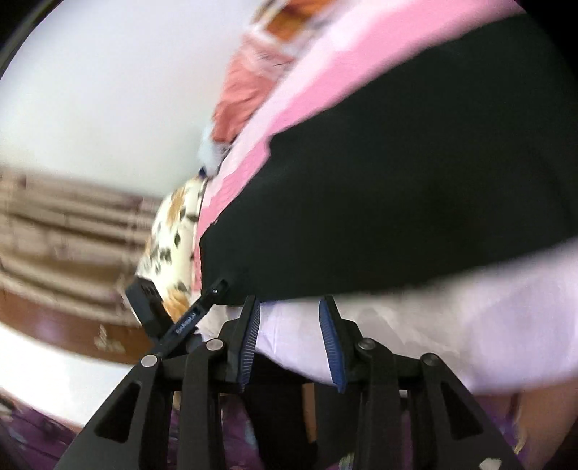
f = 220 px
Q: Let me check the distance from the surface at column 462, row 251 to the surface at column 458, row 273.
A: 0.5 inches or so.
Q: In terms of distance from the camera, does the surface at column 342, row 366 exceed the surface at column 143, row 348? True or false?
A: false
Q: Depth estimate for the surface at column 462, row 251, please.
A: Roughly 3.9 inches.
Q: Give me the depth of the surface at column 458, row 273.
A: Approximately 4.0 inches.
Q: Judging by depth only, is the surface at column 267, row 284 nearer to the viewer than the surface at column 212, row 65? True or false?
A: true
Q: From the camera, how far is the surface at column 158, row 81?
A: Close to 19.4 inches.
